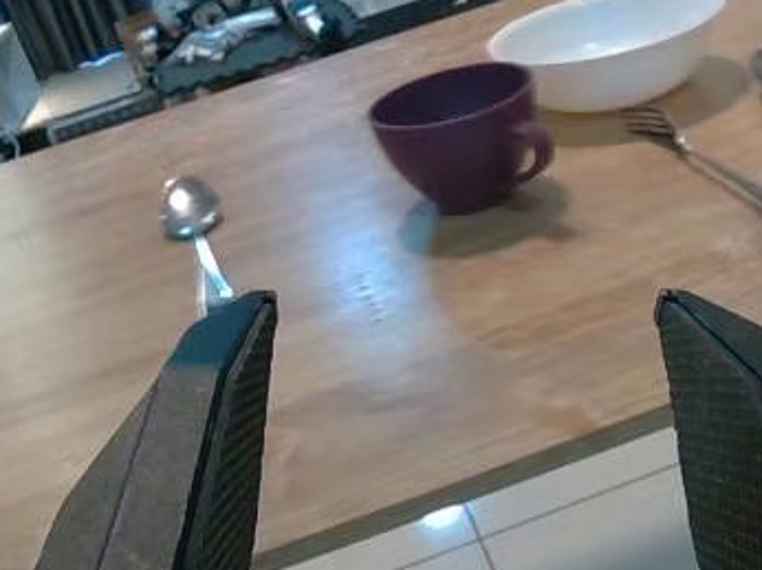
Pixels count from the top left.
Query: width of the dark cup at (454, 128) in m? Digits only.
Result: 0.076
Query: Depth to the dark cup at (454, 128), please. Use m. Digits only.
Result: 0.452
